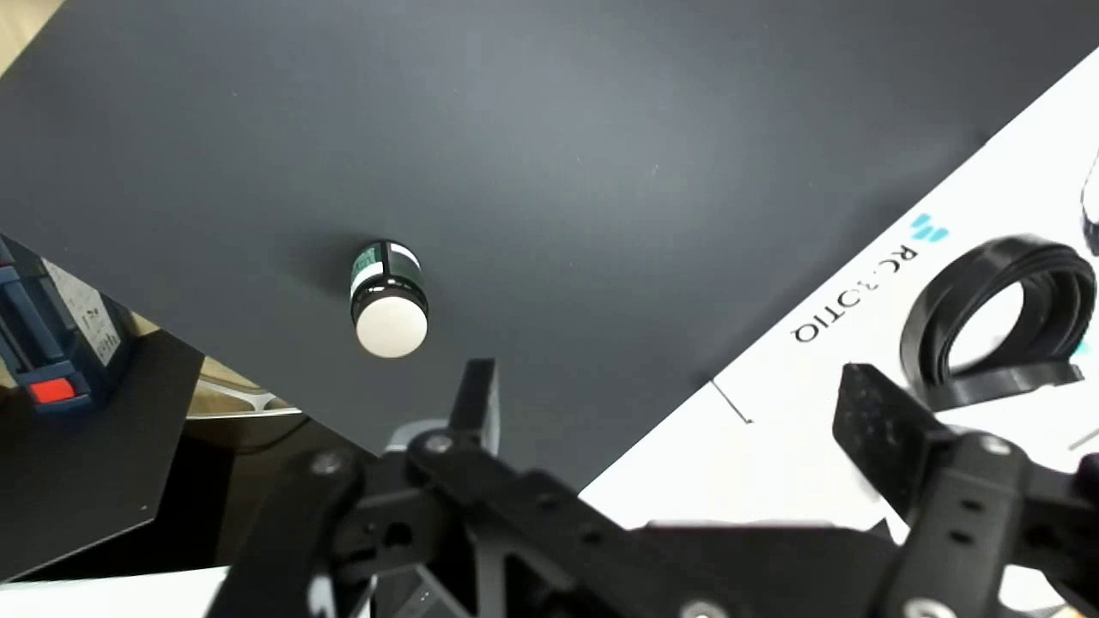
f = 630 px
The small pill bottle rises 11.8 cm from the tabletop.
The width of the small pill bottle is 6.2 cm.
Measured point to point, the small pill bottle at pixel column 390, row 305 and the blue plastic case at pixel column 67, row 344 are 87.1 cm apart.
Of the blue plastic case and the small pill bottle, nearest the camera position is the small pill bottle.
